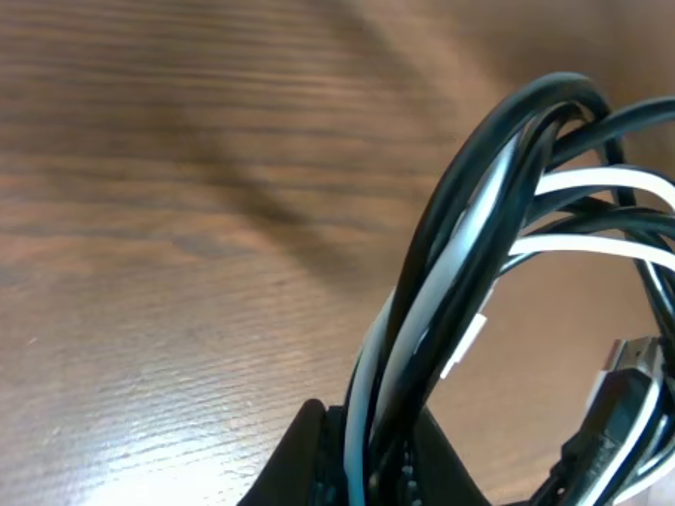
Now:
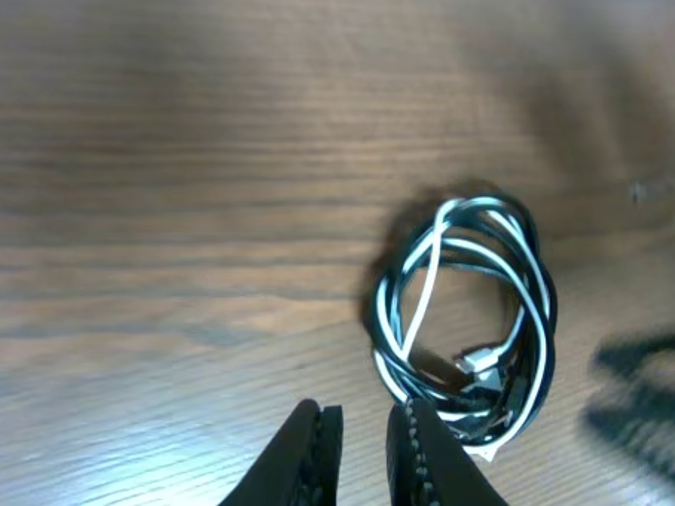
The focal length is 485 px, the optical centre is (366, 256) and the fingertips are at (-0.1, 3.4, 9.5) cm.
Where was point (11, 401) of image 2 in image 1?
[13, 290]
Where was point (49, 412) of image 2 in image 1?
[47, 304]
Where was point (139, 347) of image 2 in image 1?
[131, 252]
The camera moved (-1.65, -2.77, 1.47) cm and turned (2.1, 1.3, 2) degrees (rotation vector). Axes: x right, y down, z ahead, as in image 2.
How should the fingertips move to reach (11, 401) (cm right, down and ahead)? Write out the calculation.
Same point in image 1: (13, 290)
Lens distortion: small
Without the rotation = (13, 290) rotated by (-2.1, -1.3, -2) degrees = (-4, 321)
Disparity in y = 321 − 401 = -80 px
Pixels from centre = 321 − 256 = 65 px
Depth = (focal length × move down − pixels from centre × move ahead) ÷ disparity = (485 × (-2.77) − 65 × 1.47) ÷ (-80) = (-1343.45 − 95.55) ÷ (-80) = -1439 ÷ (-80) = 18.0 cm
Right of the camera ≈ -13.4 cm
Down from the camera ≈ 5.4 cm
From the fingertips = (right, down, depth) − fingertips = (-13.4, 5.4, 18.0) − (-0.1, 3.4, 9.5) = (-13.3, 2.0, 8.5) cm
Between the fingers? no
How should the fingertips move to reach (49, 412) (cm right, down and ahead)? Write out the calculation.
Same point in image 1: (47, 304)
Lens distortion: small
Without the rotation = (47, 304) rotated by (-2.1, -1.3, -2) degrees = (32, 334)
Disparity in y = 334 − 412 = -78 px
Pixels from centre = 334 − 256 = 78 px
Depth = (focal length × move down − pixels from centre × move ahead) ÷ disparity = (485 × (-2.77) − 78 × 1.47) ÷ (-78) = (-1343.45 − 114.66) ÷ (-78) = -1458.11 ÷ (-78) = 18.7 cm
Right of the camera ≈ -12.4 cm
Down from the camera ≈ 6.1 cm
From the fingertips = (right, down, depth) − fingertips = (-12.4, 6.1, 18.7) − (-0.1, 3.4, 9.5) = (-12.3, 2.7, 9.2) cm
Between the fingers? no
